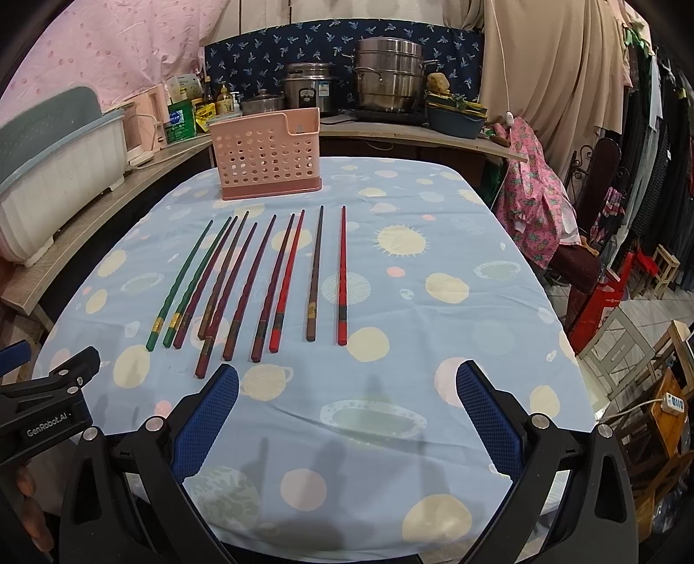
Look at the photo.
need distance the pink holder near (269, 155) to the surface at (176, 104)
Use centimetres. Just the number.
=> 70.1
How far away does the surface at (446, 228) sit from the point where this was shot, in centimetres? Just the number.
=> 35.2
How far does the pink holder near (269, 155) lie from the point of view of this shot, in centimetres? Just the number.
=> 39.1
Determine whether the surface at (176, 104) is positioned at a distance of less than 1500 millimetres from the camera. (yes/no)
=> Yes.
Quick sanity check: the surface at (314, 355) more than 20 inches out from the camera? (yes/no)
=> No.
